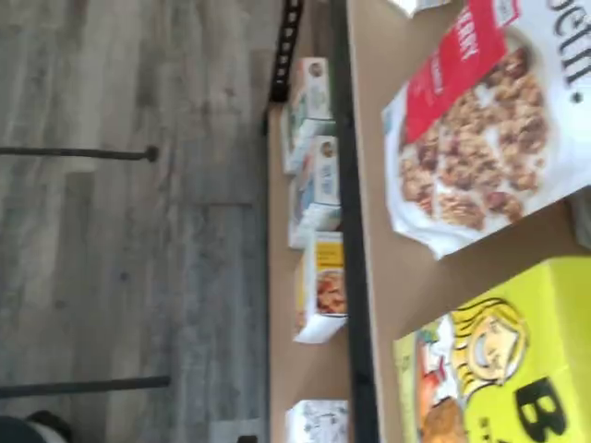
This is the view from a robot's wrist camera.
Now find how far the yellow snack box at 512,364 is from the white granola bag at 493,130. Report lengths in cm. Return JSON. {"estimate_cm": 11.8}
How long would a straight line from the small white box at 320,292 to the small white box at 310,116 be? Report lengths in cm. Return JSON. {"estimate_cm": 30.4}
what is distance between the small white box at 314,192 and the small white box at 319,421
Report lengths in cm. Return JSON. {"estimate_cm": 34.1}
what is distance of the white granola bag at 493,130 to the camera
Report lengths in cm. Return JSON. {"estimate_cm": 27.6}
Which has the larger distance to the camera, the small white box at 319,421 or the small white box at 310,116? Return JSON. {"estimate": "small white box at 310,116"}
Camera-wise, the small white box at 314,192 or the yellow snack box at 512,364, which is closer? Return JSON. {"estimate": "yellow snack box"}
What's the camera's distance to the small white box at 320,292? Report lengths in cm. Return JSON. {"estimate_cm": 81.5}
